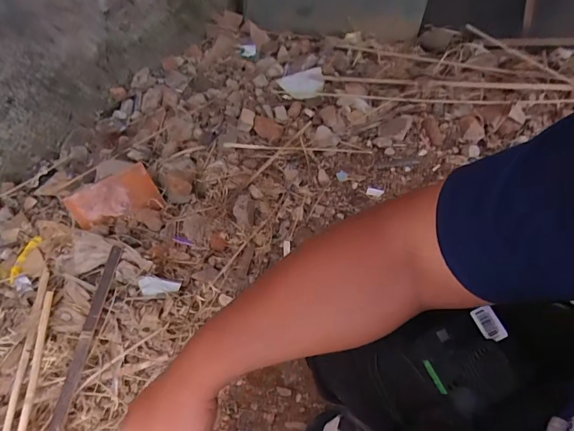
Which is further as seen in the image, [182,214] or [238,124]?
[238,124]

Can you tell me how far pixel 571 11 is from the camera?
44.47 inches

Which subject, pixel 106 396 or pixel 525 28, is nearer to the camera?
pixel 106 396

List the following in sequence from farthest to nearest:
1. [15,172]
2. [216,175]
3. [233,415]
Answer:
[15,172] → [216,175] → [233,415]

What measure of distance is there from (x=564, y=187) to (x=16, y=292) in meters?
1.062

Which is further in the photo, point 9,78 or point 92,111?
point 92,111

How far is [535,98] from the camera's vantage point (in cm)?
109.7

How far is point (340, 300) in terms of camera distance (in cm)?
33.2

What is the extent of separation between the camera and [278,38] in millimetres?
1589

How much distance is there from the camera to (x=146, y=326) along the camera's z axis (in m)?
0.814

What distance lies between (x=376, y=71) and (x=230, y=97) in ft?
1.582

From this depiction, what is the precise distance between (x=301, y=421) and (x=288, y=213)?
477mm

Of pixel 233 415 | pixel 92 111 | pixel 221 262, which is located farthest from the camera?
pixel 92 111

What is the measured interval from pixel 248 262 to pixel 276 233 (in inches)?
3.84

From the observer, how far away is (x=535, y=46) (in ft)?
3.978

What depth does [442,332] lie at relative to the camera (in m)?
0.346

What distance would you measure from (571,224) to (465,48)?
47.19 inches

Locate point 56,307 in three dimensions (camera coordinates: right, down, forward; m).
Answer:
(-0.483, 0.193, 0.848)

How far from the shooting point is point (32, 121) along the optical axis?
3.840 feet

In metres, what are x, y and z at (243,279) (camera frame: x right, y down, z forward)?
(-0.098, 0.145, 0.916)

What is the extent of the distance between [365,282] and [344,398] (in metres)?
0.167

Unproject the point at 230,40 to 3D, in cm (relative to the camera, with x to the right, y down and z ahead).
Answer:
(-21.6, -67.4, 155.8)

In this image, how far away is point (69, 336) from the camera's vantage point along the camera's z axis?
0.809m
